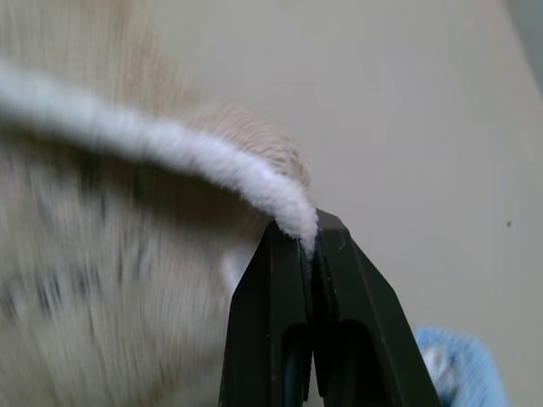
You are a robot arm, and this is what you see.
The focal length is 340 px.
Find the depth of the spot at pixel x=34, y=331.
7.5 cm.
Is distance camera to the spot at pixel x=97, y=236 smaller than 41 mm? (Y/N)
N.
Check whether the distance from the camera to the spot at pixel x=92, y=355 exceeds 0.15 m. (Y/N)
N.
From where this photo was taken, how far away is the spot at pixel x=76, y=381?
7.7 cm.
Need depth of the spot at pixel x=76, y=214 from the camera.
8.0 cm.
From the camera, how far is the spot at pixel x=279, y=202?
7.2 cm.
